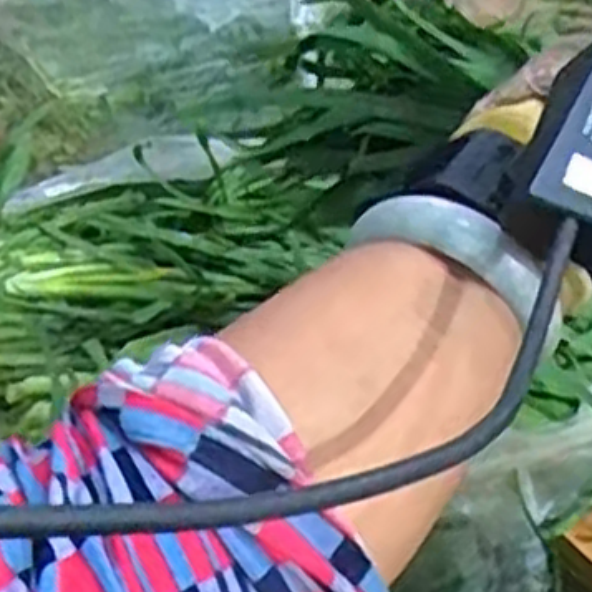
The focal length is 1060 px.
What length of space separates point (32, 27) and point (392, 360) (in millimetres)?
1166

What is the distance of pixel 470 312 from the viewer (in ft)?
0.968

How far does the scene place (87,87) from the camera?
1.291 m

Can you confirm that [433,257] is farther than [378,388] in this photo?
Yes

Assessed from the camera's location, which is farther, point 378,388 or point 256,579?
point 378,388

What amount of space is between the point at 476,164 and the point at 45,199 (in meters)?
0.452

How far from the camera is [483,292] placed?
30.1cm

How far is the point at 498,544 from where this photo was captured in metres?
0.595

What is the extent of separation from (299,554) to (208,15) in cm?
110.2

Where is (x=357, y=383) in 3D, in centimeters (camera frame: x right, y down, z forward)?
(1.6, 2.2, 26.9)

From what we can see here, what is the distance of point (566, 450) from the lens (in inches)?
23.57

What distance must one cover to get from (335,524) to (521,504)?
385 mm

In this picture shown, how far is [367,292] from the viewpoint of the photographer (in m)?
0.290

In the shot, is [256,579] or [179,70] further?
[179,70]

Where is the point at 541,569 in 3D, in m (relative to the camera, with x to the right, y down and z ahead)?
(0.144, 0.160, 0.620)

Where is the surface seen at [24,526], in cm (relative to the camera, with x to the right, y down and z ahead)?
(-4.0, 3.4, 15.4)

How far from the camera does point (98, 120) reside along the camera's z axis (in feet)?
4.316

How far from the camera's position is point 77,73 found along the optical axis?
1290 mm

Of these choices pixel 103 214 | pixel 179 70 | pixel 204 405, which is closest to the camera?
pixel 204 405

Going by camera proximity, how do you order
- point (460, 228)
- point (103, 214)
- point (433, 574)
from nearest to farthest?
point (460, 228) < point (433, 574) < point (103, 214)

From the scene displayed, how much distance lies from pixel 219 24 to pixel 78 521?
3.852 ft

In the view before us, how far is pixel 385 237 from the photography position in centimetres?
30.8

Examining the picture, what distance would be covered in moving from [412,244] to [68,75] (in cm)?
105.7
